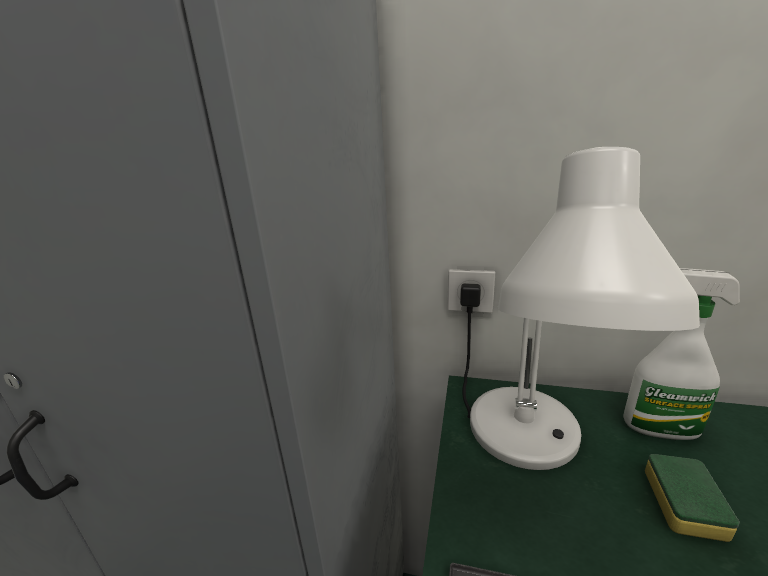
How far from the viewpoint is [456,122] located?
0.615 metres

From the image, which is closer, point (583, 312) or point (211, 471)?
point (583, 312)

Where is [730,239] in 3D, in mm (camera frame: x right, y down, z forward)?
(534, -75, 595)

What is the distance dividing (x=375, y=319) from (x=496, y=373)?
11.90 inches

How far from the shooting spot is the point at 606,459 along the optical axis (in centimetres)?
57.0

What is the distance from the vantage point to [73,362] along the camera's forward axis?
1.365ft

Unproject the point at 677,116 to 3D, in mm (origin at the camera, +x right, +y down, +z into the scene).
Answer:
(416, -243, 547)

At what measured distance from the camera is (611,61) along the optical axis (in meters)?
0.539

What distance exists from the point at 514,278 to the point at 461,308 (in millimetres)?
448

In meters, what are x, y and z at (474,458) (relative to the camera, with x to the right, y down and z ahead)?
(0.137, 0.257, 0.583)

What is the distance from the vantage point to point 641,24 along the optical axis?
0.516 metres

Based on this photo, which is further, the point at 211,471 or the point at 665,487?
the point at 665,487

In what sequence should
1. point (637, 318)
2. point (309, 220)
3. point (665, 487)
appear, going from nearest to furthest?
point (637, 318) < point (309, 220) < point (665, 487)

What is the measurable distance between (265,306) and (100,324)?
0.622 feet

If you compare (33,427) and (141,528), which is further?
(141,528)

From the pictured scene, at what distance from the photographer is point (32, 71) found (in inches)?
11.22

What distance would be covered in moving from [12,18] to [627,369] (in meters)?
0.911

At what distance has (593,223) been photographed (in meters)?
0.267

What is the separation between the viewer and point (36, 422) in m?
0.469

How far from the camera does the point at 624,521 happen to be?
1.589 ft

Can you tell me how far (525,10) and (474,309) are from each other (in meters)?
0.470

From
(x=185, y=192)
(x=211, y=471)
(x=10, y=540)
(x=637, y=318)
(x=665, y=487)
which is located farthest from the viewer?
(x=10, y=540)

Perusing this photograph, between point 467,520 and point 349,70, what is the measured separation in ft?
1.921
